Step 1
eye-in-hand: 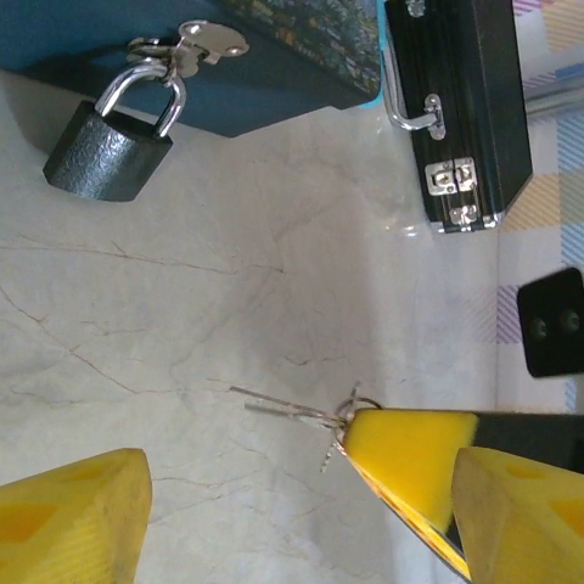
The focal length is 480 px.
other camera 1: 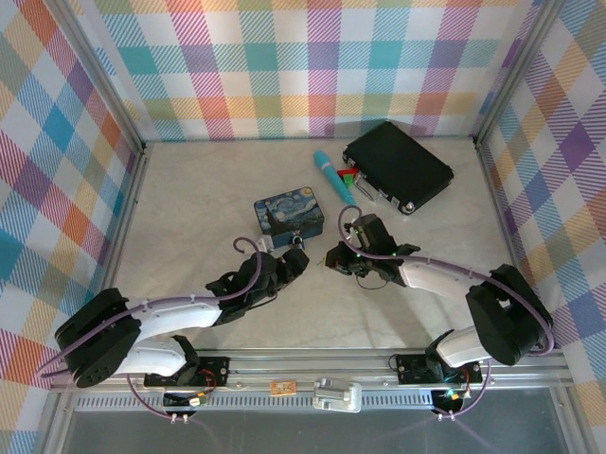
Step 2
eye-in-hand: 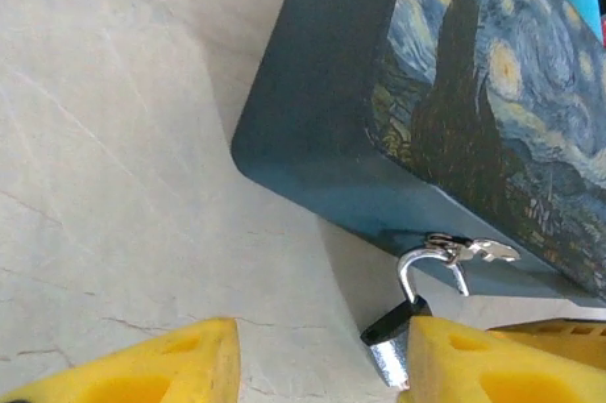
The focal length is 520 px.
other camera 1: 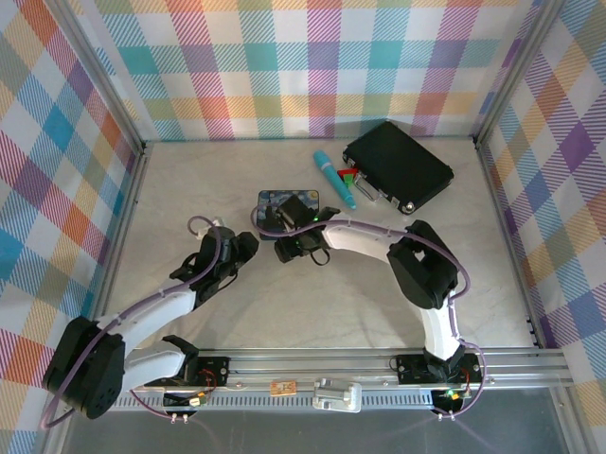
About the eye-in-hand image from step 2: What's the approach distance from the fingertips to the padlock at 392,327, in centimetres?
9.5 cm
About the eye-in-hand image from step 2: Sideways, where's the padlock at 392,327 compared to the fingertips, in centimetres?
right: 3.0 cm
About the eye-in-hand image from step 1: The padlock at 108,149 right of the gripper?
no
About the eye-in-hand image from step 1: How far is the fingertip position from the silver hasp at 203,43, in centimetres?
11.3 cm
